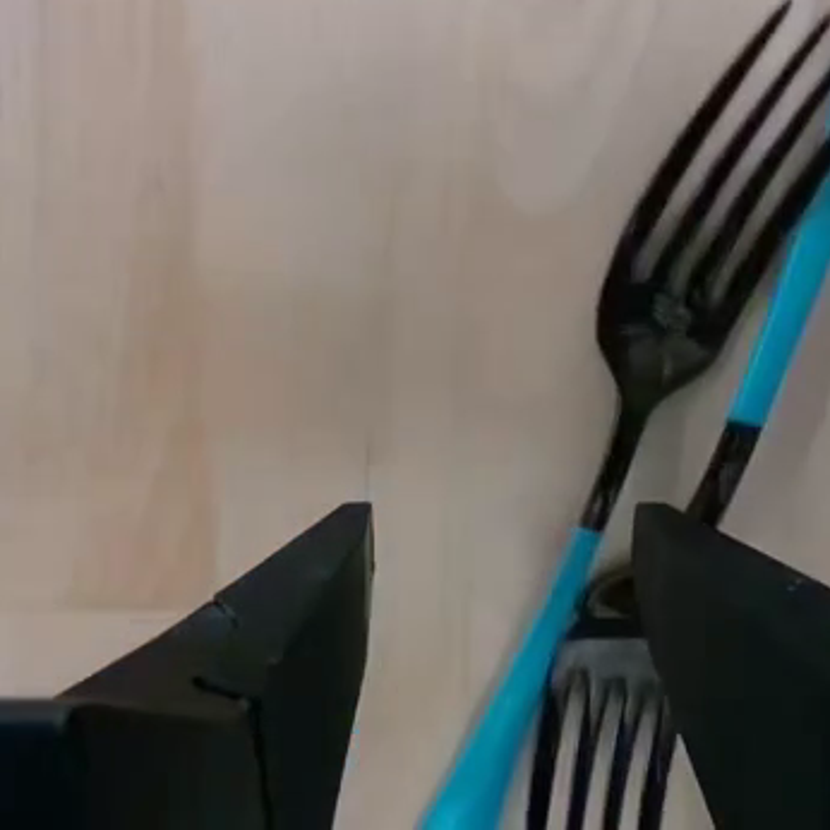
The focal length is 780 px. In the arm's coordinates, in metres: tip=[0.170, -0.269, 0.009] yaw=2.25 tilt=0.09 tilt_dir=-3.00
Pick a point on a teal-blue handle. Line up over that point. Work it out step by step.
Teal-blue handle: at (476, 795)
Where the gripper would land: (495, 479)
Offset right in the image ~ -0.002 m
Offset up in the image ~ -0.066 m
Image right, in the arm's axes = (cos(yaw), sin(yaw)) = (cos(2.25), sin(2.25)) = (-0.628, 0.778)
Image up, in the arm's axes = (-sin(yaw), cos(yaw)) = (-0.778, -0.628)
Move = offset right * image right + offset up * image up = -0.002 * (-0.628, 0.778) + (-0.066) * (-0.778, -0.628) = (0.053, 0.040) m
New position = tip + move = (0.170, -0.269) + (0.053, 0.040) = (0.223, -0.229) m
Distance to move = sqrt(0.053**2 + 0.040**2) = 0.066 m
Lined up to begin with (within 0.02 m)? 0.066 >= 0.02, so no
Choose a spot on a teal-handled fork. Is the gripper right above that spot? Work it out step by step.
Teal-handled fork: at (680, 286)
Where the gripper would land: (495, 479)
Offset right in the image ~ 0.029 m
Offset up in the image ~ 0.033 m
Image right, in the arm's axes = (cos(yaw), sin(yaw)) = (cos(2.25), sin(2.25)) = (-0.628, 0.778)
Image up, in the arm's axes = (-sin(yaw), cos(yaw)) = (-0.778, -0.628)
Move = offset right * image right + offset up * image up = 0.029 * (-0.628, 0.778) + 0.033 * (-0.778, -0.628) = (-0.044, 0.002) m
New position = tip + move = (0.170, -0.269) + (-0.044, 0.002) = (0.126, -0.267) m
Distance to move = sqrt((-0.044)**2 + 0.002**2) = 0.044 m
Lined up (within 0.02 m)? 0.044 >= 0.02, so no
